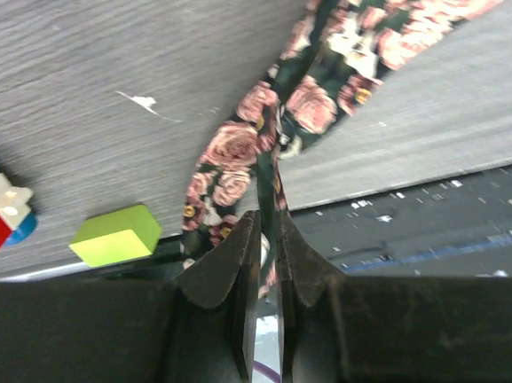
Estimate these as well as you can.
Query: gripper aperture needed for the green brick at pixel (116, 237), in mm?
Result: 33 millimetres.
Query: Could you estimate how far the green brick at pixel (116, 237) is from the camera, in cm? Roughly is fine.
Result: 24 centimetres.
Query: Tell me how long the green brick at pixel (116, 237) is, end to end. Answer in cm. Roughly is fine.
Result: 6 centimetres.
